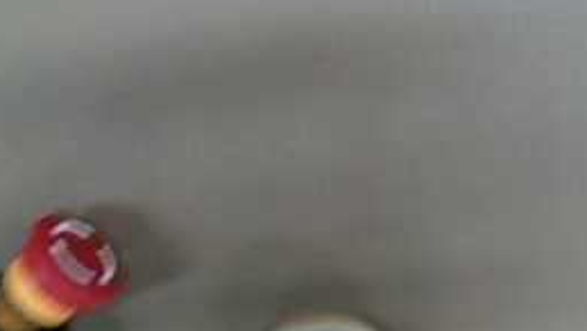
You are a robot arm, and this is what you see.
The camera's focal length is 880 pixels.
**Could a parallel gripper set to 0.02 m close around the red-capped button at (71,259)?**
No.

